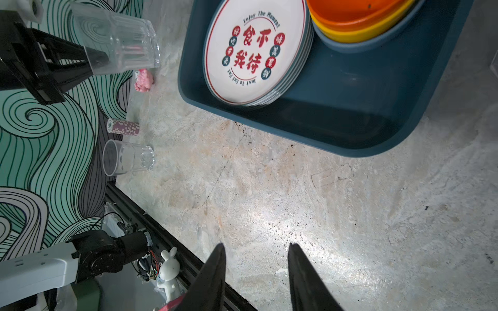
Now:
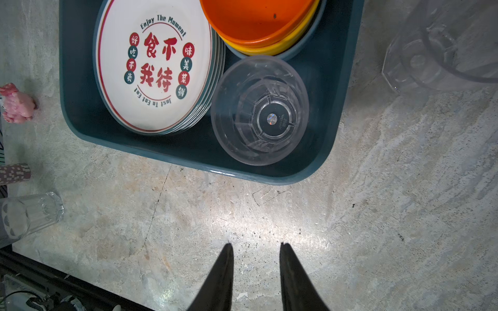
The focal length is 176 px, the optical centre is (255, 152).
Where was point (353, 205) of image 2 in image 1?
[427, 208]
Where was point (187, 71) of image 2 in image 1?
[274, 57]
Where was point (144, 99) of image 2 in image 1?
[233, 79]
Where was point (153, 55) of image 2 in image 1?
[248, 43]
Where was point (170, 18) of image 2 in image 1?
[268, 13]
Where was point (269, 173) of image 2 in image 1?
[341, 145]
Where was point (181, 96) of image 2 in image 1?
[265, 77]
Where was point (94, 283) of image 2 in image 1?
[162, 224]
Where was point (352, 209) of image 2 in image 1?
[424, 211]
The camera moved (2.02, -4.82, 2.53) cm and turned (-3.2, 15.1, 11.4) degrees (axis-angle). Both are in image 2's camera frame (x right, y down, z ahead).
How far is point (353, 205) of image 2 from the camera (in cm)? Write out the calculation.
Same point in image 1: (427, 208)
Lens distortion: small
Without the rotation = (427, 208) rotated by (3.2, -15.1, -11.4) degrees = (357, 164)
Disparity in y = 164 − 205 = -41 px
Pixels from centre = 164 − 152 = 12 px
Depth = (focal length × move down − pixels from centre × move ahead) ÷ disparity = (176 × (-4.82) − 12 × 2.53) ÷ (-41) = (-848.32 − 30.36) ÷ (-41) = -878.68 ÷ (-41) = 21.4 cm
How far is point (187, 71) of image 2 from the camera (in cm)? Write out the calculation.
Same point in image 1: (274, 57)
Lens distortion: small, but non-square pixels can throw off triangulation
Depth ≈ 22.8 cm
